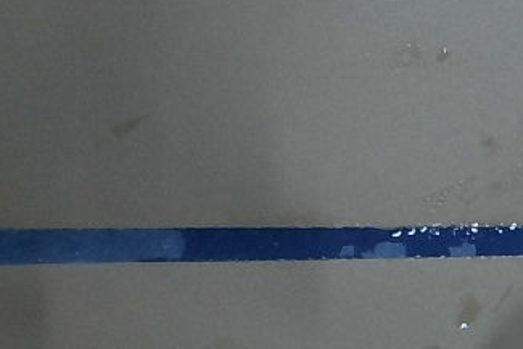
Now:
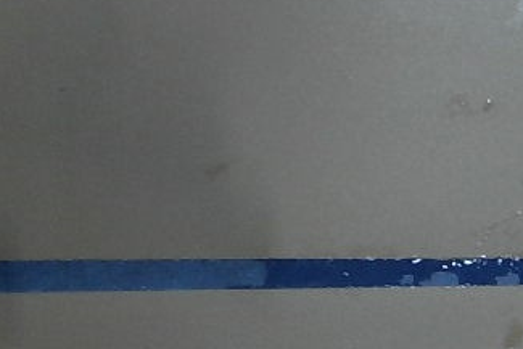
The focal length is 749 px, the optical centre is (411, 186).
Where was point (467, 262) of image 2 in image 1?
[416, 232]
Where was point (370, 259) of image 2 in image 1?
[305, 228]
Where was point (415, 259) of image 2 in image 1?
[358, 228]
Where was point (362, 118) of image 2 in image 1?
[296, 68]
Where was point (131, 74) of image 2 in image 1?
[23, 16]
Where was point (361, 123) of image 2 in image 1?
[295, 74]
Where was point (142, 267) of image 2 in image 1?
[39, 238]
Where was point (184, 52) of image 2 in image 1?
out of view
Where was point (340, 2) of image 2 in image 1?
out of view
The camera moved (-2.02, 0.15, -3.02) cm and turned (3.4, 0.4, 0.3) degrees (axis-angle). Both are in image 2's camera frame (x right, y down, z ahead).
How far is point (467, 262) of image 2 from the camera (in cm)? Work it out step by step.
In image 1: (416, 232)
Lens distortion: small
Corrected for the turn = (416, 232) rotated by (-3.4, -0.4, -0.3) degrees = (411, 277)
Shift in x = 411 − 467 = -56 px
Pixels from centre = 411 − 411 = 0 px
Depth = (focal length × move right − pixels from centre × move ahead) / shift = (749 × (-2.02) − 0 × (-3.02)) / (-56) = (-1512.98 − 0) / (-56) = -1512.98 / (-56) = 27.0 cm
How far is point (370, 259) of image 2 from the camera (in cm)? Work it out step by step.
In image 1: (305, 228)
Lens distortion: small
Corrected for the turn = (305, 228) rotated by (-3.4, -0.4, -0.3) degrees = (299, 273)
Shift in x = 299 − 370 = -71 px
Pixels from centre = 299 − 411 = -112 px
Depth = (focal length × move right − pixels from centre × move ahead) / shift = (749 × (-2.02) − (-112) × (-3.02)) / (-71) = (-1512.98 − 338.24) / (-71) = -1851.22 / (-71) = 26.1 cm
